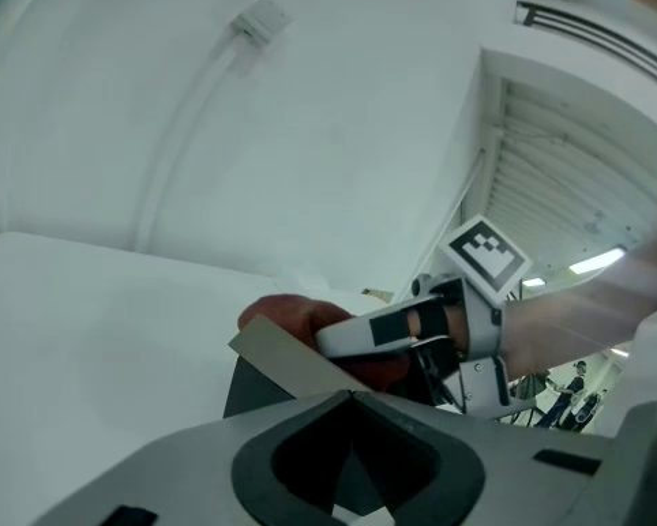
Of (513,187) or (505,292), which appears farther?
(513,187)

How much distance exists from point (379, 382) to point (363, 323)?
0.05 m

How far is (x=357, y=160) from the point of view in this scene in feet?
2.21

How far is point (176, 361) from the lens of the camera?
0.571 ft

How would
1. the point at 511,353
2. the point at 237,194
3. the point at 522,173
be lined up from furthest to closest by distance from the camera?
1. the point at 522,173
2. the point at 237,194
3. the point at 511,353

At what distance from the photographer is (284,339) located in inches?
4.62

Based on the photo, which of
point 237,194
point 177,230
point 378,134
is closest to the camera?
point 177,230

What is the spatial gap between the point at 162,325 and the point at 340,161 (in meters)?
0.61

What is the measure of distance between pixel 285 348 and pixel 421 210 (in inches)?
56.26

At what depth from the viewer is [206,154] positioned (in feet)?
1.21

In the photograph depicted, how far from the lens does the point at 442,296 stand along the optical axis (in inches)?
5.41

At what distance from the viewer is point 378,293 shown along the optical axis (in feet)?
4.89

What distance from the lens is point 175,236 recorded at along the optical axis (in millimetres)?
389

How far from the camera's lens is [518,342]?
0.11 meters

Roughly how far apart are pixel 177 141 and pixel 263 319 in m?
0.41

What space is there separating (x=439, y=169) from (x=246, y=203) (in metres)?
1.26

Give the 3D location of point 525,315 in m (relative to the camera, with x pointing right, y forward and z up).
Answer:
(0.152, 0.115, -0.035)

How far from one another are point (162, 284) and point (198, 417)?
225 mm

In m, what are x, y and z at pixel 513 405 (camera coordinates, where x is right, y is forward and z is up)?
(0.140, 0.097, -0.103)

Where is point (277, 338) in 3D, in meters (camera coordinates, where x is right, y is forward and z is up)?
(-0.033, 0.121, -0.047)

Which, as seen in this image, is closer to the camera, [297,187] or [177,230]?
[177,230]

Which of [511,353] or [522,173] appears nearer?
[511,353]

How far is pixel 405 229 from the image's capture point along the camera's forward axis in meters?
1.27
